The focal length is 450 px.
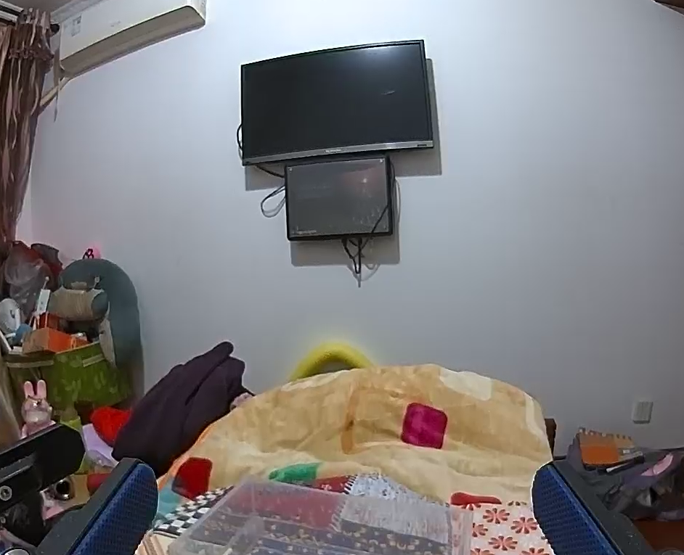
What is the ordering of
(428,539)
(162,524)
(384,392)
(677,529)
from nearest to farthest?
(428,539) < (162,524) < (384,392) < (677,529)

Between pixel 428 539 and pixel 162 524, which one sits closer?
pixel 428 539

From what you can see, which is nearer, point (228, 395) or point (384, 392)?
point (384, 392)

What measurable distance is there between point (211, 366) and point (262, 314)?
0.666 m

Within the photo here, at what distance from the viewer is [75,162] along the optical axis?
77.50 inches

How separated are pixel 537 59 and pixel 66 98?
2282mm

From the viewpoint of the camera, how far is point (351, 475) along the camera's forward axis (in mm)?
647

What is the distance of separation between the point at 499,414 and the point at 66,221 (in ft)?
7.092

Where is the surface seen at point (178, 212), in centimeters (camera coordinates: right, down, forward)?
(-70.0, -29.7, 184.8)

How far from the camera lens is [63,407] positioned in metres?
1.500

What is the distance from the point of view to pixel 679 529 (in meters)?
1.007

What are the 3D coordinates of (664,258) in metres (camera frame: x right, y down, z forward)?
(1.262, -0.122, 1.438)

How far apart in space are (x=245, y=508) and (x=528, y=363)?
4.597 feet

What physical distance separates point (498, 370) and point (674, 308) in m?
0.796

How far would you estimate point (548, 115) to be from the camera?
4.955 ft

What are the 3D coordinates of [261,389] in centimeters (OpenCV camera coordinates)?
(-34.0, 46.3, 181.9)

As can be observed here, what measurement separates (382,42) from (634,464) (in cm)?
173.5

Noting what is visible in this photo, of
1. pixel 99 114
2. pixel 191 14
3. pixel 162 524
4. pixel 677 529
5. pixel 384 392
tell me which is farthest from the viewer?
pixel 99 114

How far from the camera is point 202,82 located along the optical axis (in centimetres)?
179.4

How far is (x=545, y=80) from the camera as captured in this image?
4.922 ft

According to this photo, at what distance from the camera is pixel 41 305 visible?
1.677m

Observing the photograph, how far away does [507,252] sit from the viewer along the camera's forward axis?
1.581 meters

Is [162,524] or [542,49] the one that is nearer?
[162,524]
